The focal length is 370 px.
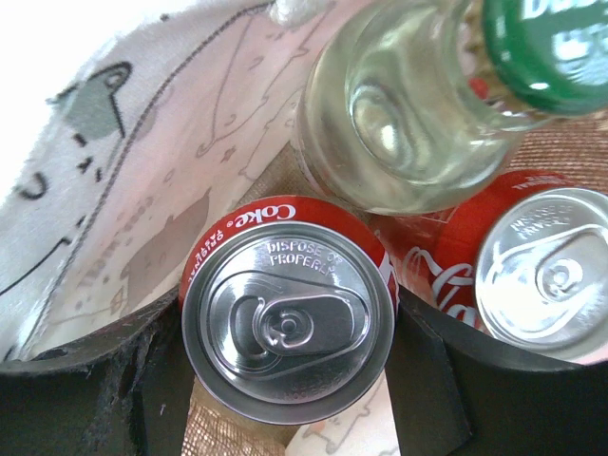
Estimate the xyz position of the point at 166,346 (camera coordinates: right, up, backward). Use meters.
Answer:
(-0.037, -0.031, -0.101)

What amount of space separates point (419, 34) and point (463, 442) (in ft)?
0.254

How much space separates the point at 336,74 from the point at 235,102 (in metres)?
0.045

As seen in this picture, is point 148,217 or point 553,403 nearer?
point 553,403

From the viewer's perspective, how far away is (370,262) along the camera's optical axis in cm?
9.3

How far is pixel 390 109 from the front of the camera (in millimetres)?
84

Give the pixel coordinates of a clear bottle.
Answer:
(400, 123)

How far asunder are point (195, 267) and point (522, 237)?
93mm

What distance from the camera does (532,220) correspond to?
4.26 inches

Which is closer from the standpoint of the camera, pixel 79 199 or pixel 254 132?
pixel 79 199

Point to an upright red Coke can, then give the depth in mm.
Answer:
(288, 328), 92 mm

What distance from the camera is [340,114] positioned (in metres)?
0.097

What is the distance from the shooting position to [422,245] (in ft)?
0.437

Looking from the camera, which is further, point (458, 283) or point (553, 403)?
point (458, 283)

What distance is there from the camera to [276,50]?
110mm

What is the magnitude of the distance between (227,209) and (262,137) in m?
0.049

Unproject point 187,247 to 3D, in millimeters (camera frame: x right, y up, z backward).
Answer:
(-55, -8, -177)

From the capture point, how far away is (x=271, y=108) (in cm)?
15.7

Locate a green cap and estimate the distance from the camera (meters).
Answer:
(551, 47), 0.049 meters

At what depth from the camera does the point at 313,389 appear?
9.5 cm
